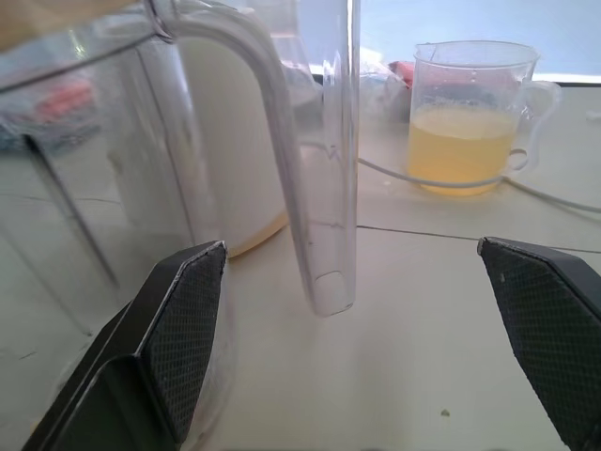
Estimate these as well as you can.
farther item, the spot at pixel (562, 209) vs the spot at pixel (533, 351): The spot at pixel (562, 209).
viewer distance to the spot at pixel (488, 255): 9.8 centimeters.
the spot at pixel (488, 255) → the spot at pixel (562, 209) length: 24.5 centimeters.
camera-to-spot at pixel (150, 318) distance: 6.3 centimeters.
